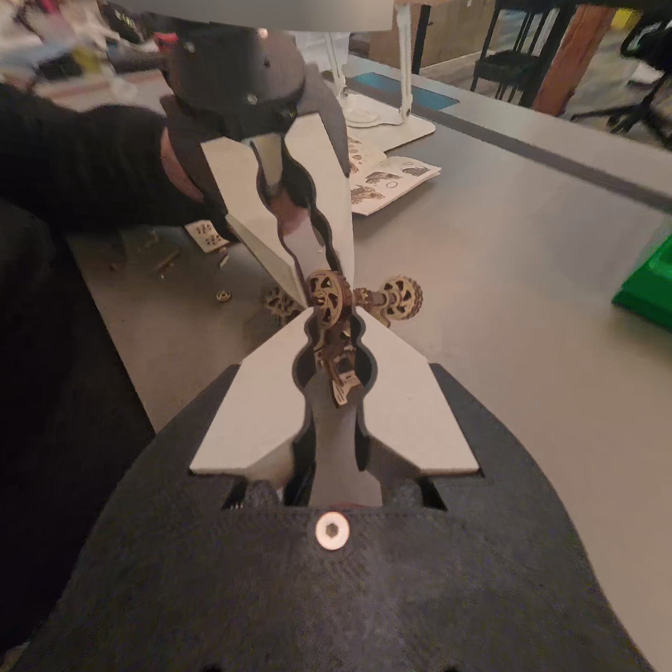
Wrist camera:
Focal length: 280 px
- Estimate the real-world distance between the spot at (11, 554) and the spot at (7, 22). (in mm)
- approx. 1270 mm
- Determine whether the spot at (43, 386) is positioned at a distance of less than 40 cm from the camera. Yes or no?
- yes
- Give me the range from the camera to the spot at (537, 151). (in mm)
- approx. 430 mm
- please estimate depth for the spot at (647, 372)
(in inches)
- approx. 8.6 in
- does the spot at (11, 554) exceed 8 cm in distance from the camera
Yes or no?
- yes
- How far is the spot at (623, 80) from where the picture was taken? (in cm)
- approx. 265.2 cm
